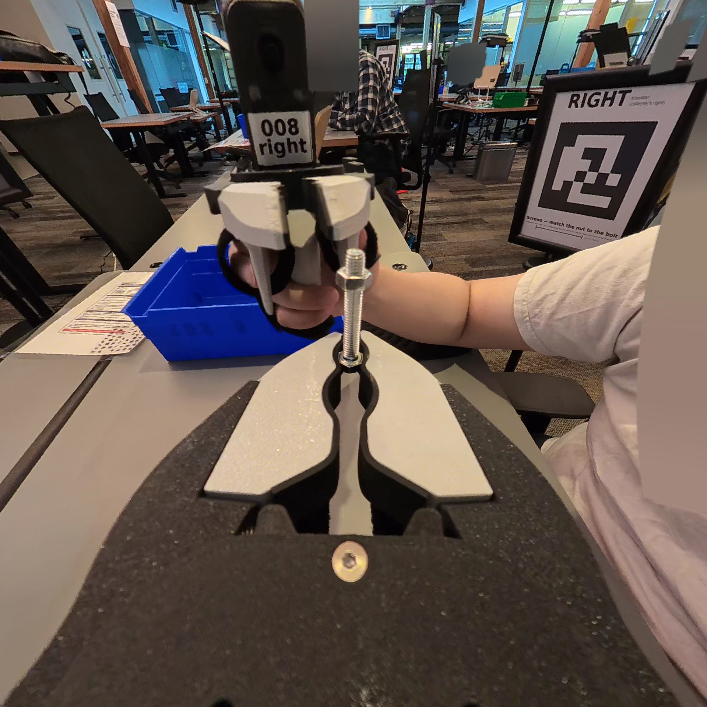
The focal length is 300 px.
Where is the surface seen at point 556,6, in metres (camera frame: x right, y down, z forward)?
(3.127, -5.354, 4.576)

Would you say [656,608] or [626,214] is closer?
[656,608]

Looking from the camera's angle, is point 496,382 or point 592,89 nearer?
point 496,382

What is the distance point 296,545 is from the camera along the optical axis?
0.05m

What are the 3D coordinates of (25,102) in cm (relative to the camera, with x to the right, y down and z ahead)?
(-457.6, -350.6, 414.4)

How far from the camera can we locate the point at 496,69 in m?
3.85

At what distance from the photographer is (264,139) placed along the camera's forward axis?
194 mm

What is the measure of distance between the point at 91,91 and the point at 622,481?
797.0 centimetres

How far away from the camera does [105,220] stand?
0.95 m

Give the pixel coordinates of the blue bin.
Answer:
(203, 306)

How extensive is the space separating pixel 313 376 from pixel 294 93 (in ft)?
0.61

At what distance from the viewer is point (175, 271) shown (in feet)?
1.68

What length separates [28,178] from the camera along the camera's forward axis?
182.71 inches

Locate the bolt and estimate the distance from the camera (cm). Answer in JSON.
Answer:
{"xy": [352, 306], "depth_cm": 9.9}

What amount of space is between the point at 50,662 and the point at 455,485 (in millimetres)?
71

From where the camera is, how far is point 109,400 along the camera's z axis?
410mm

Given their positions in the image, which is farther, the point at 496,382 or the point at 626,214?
the point at 626,214

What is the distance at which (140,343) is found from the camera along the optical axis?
0.50 m

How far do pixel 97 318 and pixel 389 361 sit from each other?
0.67m
